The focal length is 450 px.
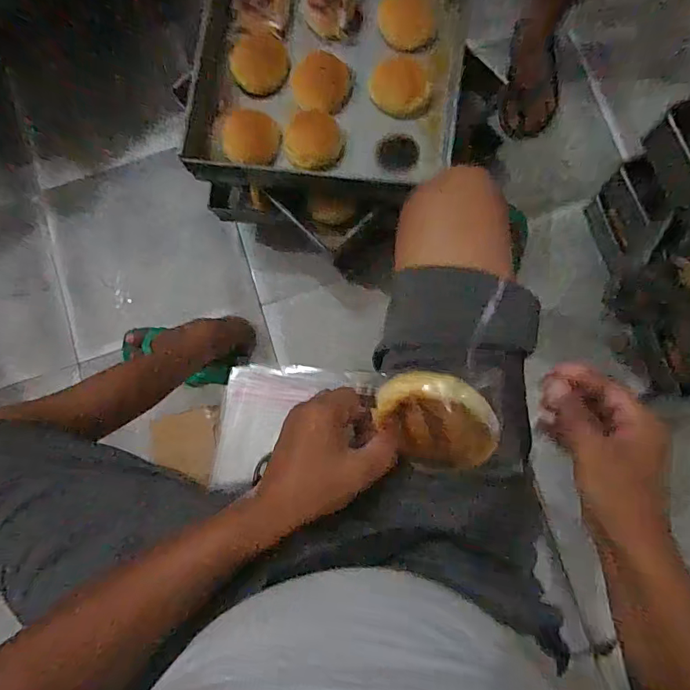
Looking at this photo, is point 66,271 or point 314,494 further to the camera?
point 66,271

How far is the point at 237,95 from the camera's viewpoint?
0.767 m

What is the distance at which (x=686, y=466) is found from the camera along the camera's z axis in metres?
0.868

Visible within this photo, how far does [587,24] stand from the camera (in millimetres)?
940

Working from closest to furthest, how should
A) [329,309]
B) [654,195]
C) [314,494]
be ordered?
[314,494] < [654,195] < [329,309]

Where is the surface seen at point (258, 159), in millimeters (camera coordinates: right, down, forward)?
(-141, -304, 739)

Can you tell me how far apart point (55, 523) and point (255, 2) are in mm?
832

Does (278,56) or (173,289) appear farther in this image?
(173,289)

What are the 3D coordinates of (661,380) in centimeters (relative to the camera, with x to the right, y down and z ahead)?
(59.2, 6.6, 84.4)

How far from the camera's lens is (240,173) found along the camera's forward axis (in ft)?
2.434

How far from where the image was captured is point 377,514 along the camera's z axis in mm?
372

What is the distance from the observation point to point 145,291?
3.326ft

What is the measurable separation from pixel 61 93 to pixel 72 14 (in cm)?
14.7

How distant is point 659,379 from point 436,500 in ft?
2.292

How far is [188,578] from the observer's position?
314 millimetres

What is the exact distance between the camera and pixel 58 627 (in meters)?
0.297

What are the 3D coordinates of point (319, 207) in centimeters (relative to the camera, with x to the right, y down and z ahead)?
(-4.4, -23.6, 77.8)

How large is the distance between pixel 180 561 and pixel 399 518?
171 millimetres

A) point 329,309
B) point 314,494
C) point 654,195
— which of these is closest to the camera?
point 314,494

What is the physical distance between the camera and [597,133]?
936 millimetres

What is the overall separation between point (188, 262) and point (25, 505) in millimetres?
662

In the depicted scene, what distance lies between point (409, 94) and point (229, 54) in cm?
31.2

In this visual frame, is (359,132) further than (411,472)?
Yes
